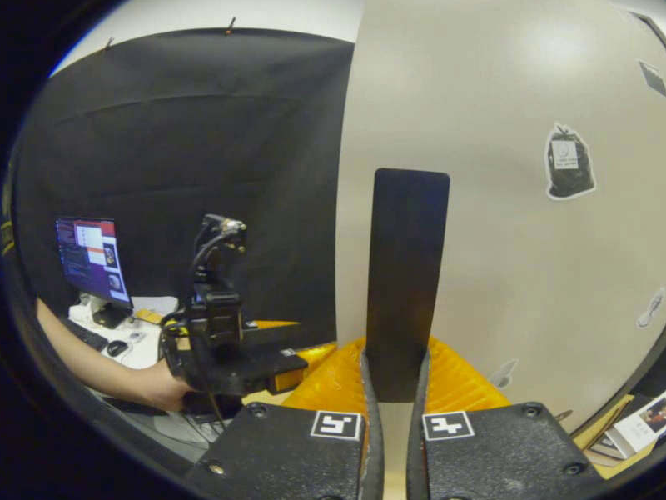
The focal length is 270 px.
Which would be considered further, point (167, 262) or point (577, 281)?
point (167, 262)

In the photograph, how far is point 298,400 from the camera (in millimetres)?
88

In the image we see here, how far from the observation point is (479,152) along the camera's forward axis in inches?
5.00

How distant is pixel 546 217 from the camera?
0.126m

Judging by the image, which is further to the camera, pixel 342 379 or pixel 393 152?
pixel 393 152

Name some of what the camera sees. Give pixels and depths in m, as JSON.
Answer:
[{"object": "cabinet door", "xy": [527, 97], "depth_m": 0.109}]

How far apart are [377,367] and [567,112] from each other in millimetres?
220

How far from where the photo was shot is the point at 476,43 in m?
0.109

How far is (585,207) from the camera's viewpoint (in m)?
0.118

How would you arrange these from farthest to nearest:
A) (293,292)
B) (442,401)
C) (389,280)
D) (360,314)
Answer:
(293,292) > (360,314) > (389,280) > (442,401)

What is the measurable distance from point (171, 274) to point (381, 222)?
1.199m

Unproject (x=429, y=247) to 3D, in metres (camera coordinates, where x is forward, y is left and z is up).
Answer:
(0.107, -0.041, 0.001)

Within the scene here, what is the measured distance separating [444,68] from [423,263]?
0.140 metres

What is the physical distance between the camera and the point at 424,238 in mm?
107

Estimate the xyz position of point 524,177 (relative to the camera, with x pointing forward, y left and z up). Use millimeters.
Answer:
(124, -111, 49)

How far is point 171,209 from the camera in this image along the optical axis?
0.998 meters

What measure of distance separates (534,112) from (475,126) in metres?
0.046

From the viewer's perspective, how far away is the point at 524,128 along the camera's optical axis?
116mm
